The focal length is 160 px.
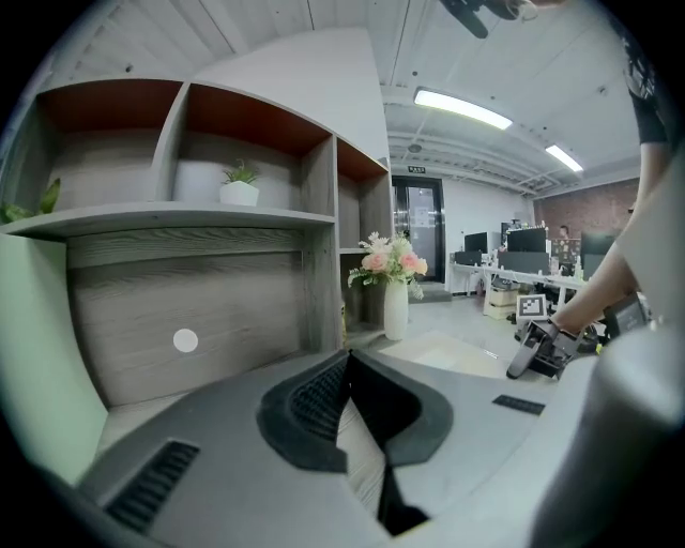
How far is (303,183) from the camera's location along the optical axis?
39.3 centimetres

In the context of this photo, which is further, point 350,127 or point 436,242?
point 436,242

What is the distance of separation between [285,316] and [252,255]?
0.174m

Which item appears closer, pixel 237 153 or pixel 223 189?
pixel 223 189

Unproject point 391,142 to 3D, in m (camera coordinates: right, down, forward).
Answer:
(0.718, -2.047, 2.095)

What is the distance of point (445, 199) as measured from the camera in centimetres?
302.0

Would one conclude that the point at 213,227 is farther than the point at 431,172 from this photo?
No

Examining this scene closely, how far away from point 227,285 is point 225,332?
0.104 metres

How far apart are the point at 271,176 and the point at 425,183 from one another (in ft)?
12.498

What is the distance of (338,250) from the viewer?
1.114ft

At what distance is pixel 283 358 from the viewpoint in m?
0.385

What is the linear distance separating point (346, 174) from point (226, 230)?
16.73 inches

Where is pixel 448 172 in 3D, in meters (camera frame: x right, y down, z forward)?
(2.130, -2.061, 2.687)

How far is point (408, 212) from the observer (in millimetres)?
3266

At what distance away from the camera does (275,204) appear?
0.362 meters

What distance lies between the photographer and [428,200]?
3.166 metres

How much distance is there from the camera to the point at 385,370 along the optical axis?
7.8 cm
